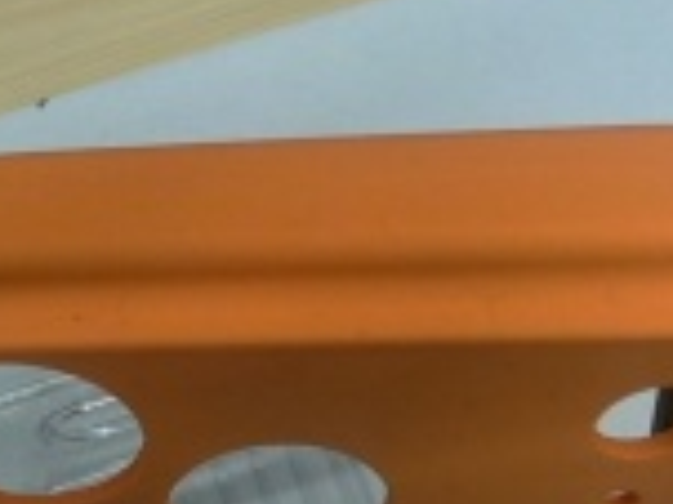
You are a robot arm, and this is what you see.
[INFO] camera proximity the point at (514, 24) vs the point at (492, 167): The point at (492, 167)
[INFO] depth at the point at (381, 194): 63 mm
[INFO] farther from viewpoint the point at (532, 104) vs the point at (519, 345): The point at (532, 104)
